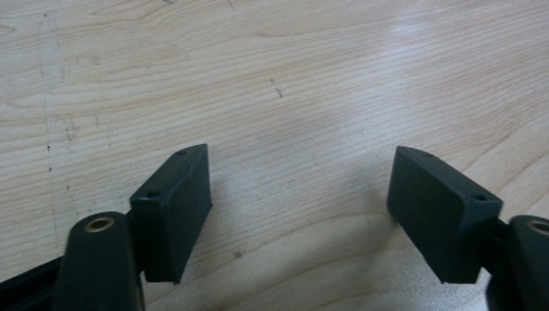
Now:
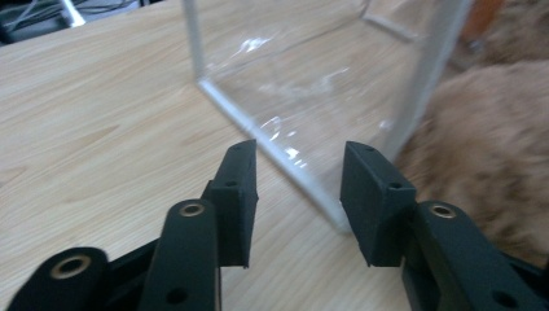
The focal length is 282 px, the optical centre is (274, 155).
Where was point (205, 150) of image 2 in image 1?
[443, 11]
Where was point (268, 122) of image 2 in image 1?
out of view
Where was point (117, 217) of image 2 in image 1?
[326, 69]
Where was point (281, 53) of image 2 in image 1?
out of view
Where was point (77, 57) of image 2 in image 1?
out of view
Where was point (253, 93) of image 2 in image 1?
out of view
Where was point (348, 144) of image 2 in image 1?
on the gripper
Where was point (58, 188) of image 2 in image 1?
[242, 18]
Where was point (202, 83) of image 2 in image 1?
out of view
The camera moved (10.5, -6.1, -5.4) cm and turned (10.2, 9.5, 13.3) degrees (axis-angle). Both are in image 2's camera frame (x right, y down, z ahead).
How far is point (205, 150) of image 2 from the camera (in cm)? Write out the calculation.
In image 1: (443, 11)
Lens distortion: small
With the camera's turn undone = (443, 11) rotated by (-10.2, -9.5, -13.3) degrees = (349, 52)
Parallax in x = 349 - 205 = 144 px
Pixels from centre = 349 - 274 = 75 px
Depth = (focal length × move right - pixels from centre × move ahead) / parallax = (282 × 10.5 - 75 × (-5.4)) / 144 = (2961 - (-405)) / 144 = 3366 / 144 = 23.4 cm
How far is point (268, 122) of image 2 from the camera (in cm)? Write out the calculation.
In image 1: out of view, so can't triangulate
Estimated depth ≈ 25.3 cm
